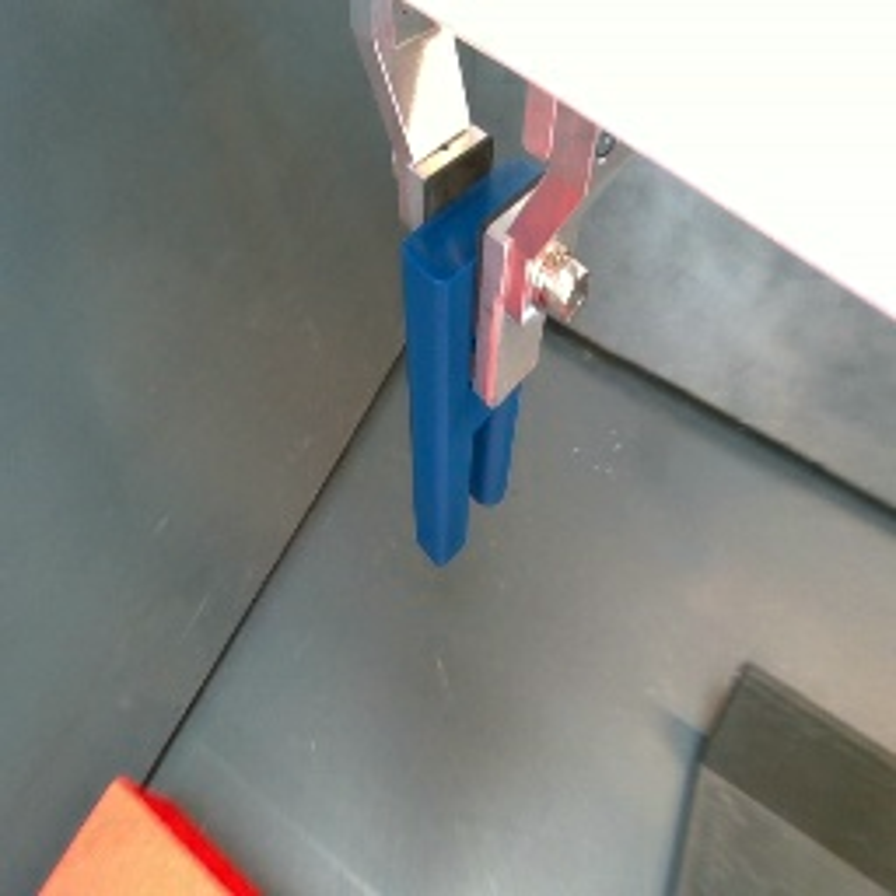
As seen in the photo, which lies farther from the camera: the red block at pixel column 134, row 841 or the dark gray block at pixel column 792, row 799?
the dark gray block
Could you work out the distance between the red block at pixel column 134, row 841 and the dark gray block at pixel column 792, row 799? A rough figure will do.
257 mm
